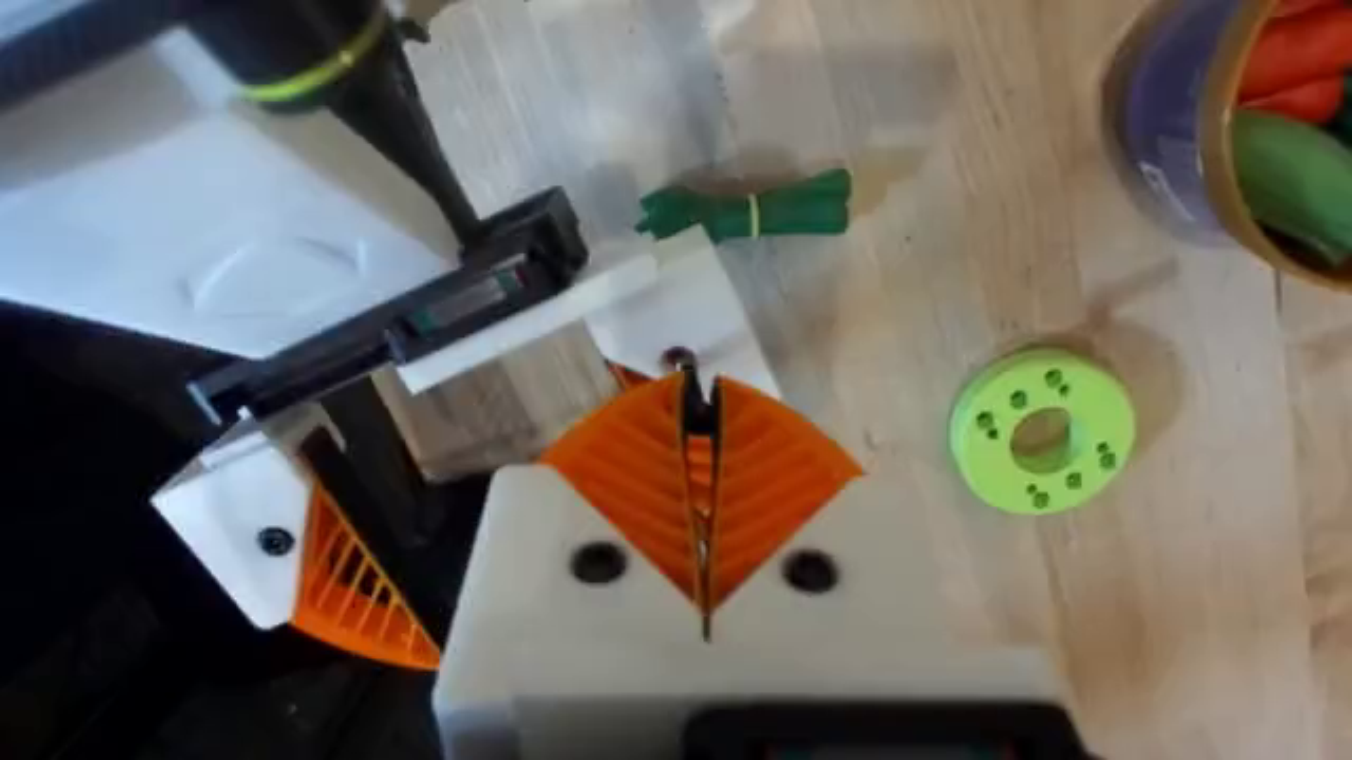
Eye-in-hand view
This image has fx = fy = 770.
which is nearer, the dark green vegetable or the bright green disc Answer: dark green vegetable
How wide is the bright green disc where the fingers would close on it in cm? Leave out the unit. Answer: 8.7
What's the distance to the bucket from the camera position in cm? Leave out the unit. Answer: 28.9
